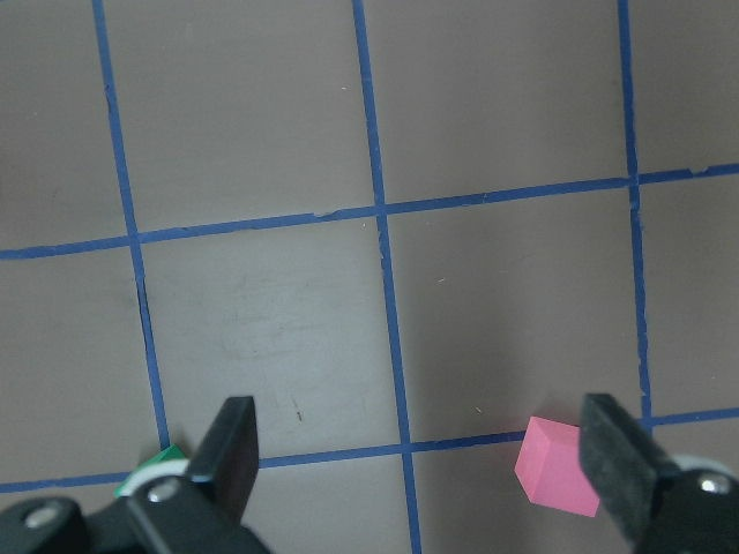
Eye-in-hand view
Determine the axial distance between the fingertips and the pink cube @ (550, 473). about 281 millimeters
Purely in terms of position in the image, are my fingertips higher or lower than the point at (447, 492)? higher
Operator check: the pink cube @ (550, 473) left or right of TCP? right
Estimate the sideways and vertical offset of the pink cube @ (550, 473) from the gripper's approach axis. 132 millimeters to the right, then 196 millimeters down
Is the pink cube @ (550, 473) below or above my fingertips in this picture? below
